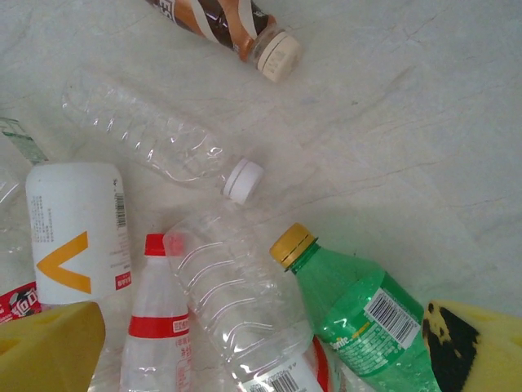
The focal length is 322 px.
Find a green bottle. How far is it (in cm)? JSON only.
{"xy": [367, 319], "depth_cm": 18.0}
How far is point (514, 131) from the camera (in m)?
0.215
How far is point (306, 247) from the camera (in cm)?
20.7
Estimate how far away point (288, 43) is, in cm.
22.1
